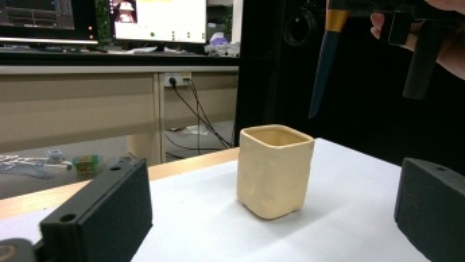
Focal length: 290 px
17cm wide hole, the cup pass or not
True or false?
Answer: True
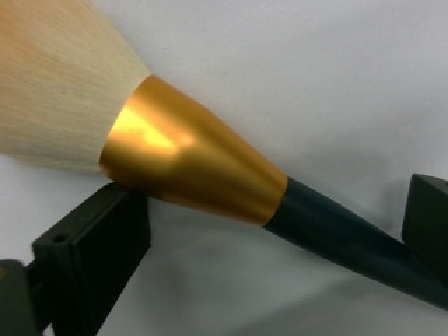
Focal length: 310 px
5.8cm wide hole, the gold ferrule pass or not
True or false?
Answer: True
